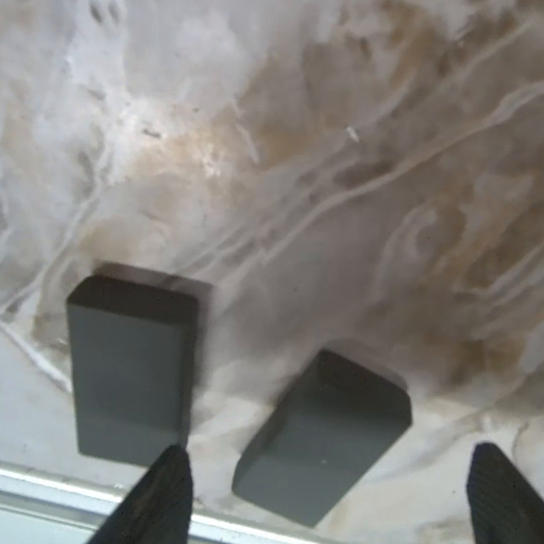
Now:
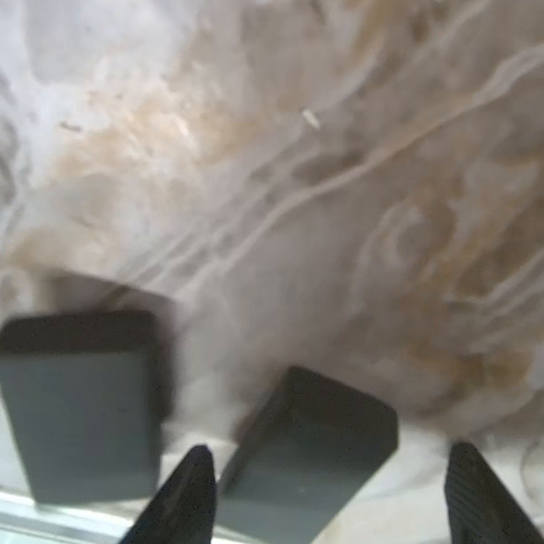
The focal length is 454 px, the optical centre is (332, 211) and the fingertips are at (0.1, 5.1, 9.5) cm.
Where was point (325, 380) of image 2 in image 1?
[348, 362]
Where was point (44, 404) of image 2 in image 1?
[104, 360]
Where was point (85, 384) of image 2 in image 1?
[138, 348]
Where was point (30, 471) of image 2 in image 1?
[80, 427]
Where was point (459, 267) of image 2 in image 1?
[467, 262]
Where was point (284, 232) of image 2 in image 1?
[321, 228]
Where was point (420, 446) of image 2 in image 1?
[426, 426]
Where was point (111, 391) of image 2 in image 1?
[157, 360]
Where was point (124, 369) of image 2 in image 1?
[171, 341]
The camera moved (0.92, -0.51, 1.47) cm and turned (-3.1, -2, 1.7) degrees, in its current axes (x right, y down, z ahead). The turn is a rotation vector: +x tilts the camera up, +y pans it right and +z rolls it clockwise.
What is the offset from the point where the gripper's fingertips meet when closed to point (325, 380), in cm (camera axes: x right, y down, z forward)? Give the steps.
Match in image 1: (348, 362)
Lens distortion: small
Corrected for the turn = (348, 362) rotated by (3.1, 2, -1.7) degrees = (368, 335)
Parallax in y = 335 - 380 = -45 px
Pixels from centre = 335 - 211 = 124 px
Depth = (focal length * move down - pixels from centre * move ahead) / parallax = (454 * (-0.51) - 124 * 1.47) / (-45) = (-231.54 - 182.28) / (-45) = -413.82 / (-45) = 9.2 cm
Right of the camera ~ -0.1 cm
Down from the camera ~ 3.2 cm
From the fingertips = (right, down, depth) - fingertips = (-0.1, 3.2, 9.2) - (0.1, 5.1, 9.5) = (-0.2, -1.9, -0.3) cm
Is that point where the fingertips would close? no
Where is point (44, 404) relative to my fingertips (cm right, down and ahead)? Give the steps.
Match in image 1: (104, 360)
Lens distortion: small
Corrected for the turn = (104, 360) rotated by (3.1, 2, -1.7) degrees = (131, 337)
Parallax in x = 131 - 44 = 87 px
Pixels from centre = 131 - 332 = -201 px
Depth = (focal length * move right - pixels from centre * move ahead) / parallax = (454 * 0.92 - (-201) * 1.47) / 87 = (417.68 - (-295.47)) / 87 = 713.15 / 87 = 8.2 cm
Right of the camera ~ -5.2 cm
Down from the camera ~ 3.3 cm
From the fingertips = (right, down, depth) - fingertips = (-5.2, 3.3, 8.2) - (0.1, 5.1, 9.5) = (-5.3, -1.8, -1.3) cm
Is that point where the fingertips would close? no
